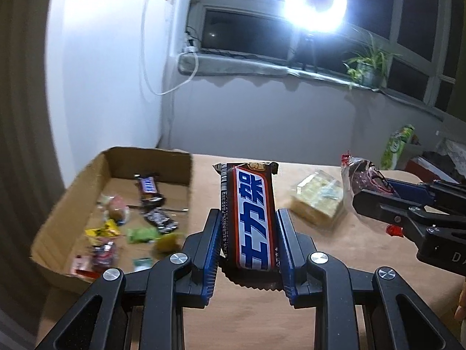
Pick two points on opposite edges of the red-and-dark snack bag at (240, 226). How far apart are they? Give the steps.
Actual span ~ 2.7 cm
Edges: (221, 227), (277, 225)
Span in pixels = sqrt((277 - 221)**2 + (227 - 225)**2) = 56 px
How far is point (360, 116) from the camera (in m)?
0.951
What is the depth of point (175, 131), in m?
0.885
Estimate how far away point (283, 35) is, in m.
1.454
